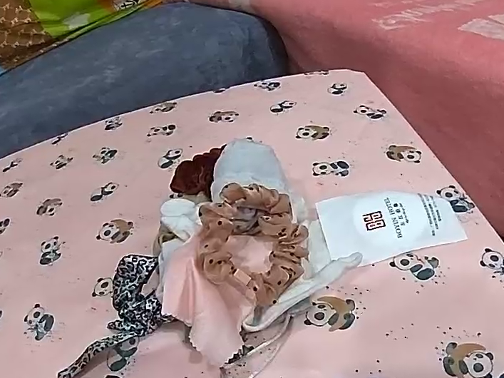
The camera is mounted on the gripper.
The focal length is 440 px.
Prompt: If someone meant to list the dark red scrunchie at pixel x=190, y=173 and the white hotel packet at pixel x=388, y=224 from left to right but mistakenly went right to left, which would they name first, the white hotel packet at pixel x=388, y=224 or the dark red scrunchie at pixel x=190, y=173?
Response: the white hotel packet

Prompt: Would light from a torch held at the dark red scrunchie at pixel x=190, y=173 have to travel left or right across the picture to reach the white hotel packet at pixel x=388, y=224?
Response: right

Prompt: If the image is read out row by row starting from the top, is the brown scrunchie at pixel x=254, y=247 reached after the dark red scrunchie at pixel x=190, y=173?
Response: yes

